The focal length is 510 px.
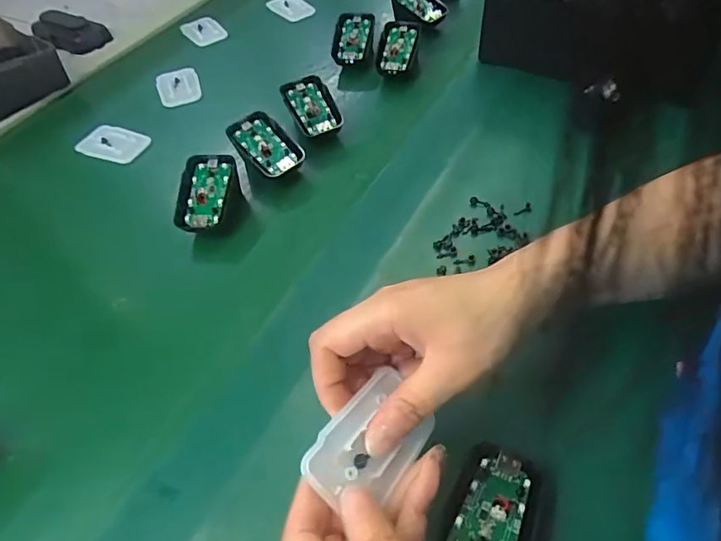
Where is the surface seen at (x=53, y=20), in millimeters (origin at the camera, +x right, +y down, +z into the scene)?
(-377, -309, 656)

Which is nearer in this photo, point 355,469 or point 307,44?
point 355,469

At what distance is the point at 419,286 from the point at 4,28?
650mm

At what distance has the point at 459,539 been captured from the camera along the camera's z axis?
0.258 m

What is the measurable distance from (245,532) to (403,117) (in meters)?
0.399

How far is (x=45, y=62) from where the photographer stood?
22.32 inches

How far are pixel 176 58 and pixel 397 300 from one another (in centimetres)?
52.9

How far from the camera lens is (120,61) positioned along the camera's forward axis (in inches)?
24.84

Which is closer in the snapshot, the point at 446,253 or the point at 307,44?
the point at 446,253

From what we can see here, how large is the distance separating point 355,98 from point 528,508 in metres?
0.429

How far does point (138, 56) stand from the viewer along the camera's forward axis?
2.082ft

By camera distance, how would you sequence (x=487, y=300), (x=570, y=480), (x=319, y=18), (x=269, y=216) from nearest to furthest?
(x=487, y=300), (x=570, y=480), (x=269, y=216), (x=319, y=18)

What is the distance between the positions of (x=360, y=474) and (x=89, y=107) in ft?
1.740

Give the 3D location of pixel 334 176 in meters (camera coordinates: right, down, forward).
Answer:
(-0.023, -0.089, 0.484)

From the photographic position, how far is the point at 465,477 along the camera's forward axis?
284 millimetres

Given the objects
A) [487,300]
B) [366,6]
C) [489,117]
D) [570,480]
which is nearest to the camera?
[487,300]

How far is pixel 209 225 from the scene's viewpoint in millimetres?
433

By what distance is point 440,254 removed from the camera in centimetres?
40.2

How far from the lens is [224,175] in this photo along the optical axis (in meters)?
0.447

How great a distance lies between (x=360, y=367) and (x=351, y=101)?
1.168ft

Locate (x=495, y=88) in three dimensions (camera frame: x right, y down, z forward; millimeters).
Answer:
(150, -201, 547)

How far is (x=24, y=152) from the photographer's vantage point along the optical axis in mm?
558
